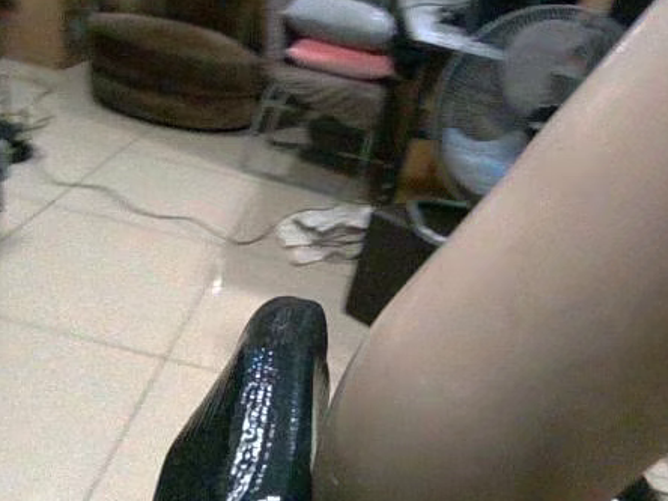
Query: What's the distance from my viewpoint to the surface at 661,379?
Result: Somewhere near 62 millimeters.
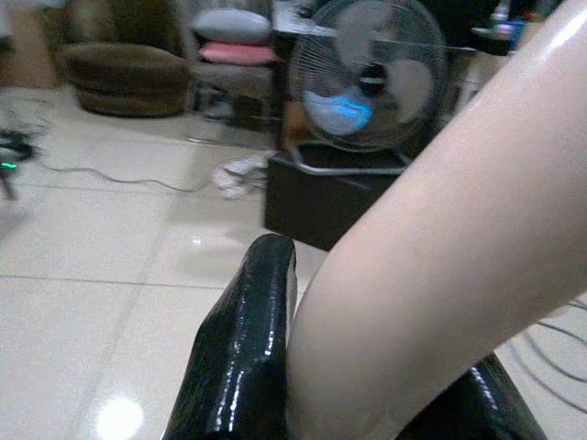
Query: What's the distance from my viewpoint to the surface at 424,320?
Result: Somewhere near 70 millimeters.
